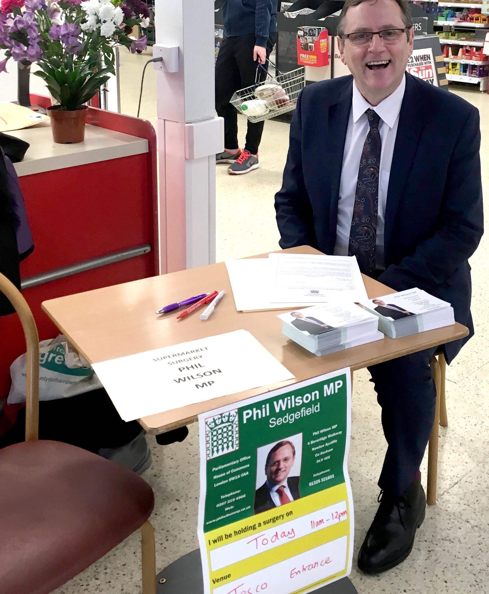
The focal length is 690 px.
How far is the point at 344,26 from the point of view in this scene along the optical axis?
198 centimetres

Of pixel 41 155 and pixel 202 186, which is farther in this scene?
pixel 202 186

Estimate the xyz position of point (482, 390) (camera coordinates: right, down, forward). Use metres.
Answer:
(0.93, 0.36, 2.70)

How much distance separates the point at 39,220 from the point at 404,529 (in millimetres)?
1451

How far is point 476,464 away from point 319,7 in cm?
541

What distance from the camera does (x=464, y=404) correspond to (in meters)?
2.62

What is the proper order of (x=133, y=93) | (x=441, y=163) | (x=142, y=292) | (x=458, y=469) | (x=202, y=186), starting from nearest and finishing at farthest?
(x=142, y=292), (x=441, y=163), (x=458, y=469), (x=202, y=186), (x=133, y=93)

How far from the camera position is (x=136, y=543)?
1.99m

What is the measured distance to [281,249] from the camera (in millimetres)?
2114

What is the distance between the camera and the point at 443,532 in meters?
2.03

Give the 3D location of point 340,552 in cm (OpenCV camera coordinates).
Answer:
(19, 51, 140)

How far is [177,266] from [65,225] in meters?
0.66

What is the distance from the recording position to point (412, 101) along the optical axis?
6.38 feet

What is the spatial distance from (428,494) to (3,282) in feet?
4.63

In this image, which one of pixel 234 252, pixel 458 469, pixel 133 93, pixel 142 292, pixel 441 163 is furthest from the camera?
pixel 133 93

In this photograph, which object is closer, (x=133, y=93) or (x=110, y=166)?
(x=110, y=166)

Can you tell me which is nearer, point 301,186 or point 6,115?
point 301,186

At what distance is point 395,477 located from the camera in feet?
6.23

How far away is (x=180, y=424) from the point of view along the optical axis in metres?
1.12

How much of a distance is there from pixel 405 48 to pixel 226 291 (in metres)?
0.91

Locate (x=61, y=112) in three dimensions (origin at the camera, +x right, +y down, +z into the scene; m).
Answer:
(-0.61, -0.62, 2.32)

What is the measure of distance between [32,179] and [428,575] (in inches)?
64.8

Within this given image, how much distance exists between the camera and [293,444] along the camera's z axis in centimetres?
129
